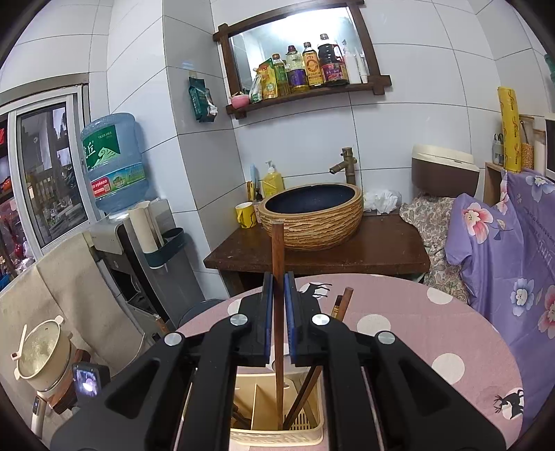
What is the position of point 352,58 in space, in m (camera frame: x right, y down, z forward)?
(0.295, -0.659, 0.620)

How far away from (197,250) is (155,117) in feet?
1.918

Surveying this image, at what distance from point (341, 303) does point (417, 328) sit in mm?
314

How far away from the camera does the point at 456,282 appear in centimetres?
44.8

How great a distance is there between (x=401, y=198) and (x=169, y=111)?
985 mm

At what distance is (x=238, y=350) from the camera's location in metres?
0.064

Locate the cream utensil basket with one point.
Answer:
(274, 409)

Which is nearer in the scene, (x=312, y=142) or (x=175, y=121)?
(x=175, y=121)

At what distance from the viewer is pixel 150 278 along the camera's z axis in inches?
27.68

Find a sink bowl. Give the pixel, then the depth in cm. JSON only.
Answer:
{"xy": [310, 214], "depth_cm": 60.1}

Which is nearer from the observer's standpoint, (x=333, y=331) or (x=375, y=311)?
(x=333, y=331)

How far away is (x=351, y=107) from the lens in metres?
0.785

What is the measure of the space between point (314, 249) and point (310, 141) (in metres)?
0.518

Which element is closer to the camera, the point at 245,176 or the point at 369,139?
the point at 369,139

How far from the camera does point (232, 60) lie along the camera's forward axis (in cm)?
81.2

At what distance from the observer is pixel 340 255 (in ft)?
2.067

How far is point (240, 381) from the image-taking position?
188 millimetres

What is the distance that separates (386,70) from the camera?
0.652m

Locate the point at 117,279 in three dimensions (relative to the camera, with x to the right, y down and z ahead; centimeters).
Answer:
(-74.8, 25.6, 76.6)
